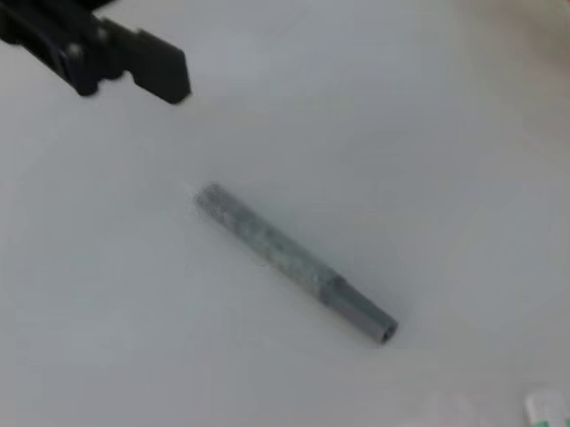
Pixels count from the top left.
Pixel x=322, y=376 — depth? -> About 31.9 cm
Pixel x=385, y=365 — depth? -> About 31.8 cm
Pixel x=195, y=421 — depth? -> About 31.8 cm
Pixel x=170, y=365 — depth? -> About 33.4 cm
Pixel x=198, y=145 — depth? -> About 40.0 cm
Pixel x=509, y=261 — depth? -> About 33.5 cm
